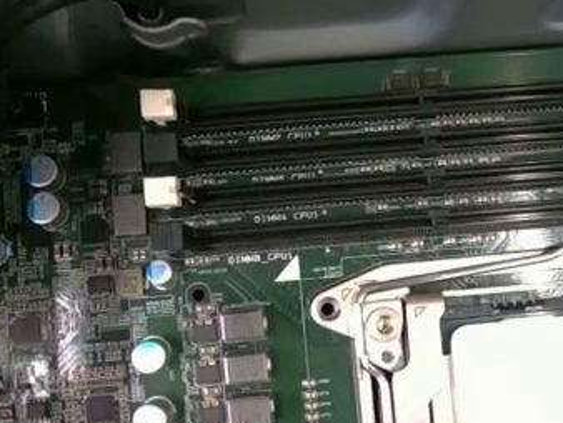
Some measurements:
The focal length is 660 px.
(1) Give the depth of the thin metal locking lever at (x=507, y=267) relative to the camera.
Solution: 0.163 meters.
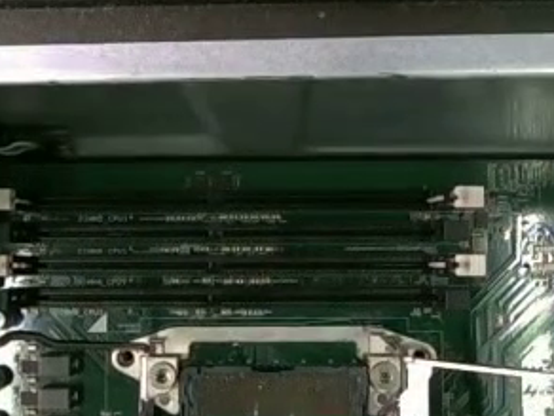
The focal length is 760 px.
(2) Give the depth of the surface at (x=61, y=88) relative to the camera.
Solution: 0.100 meters.
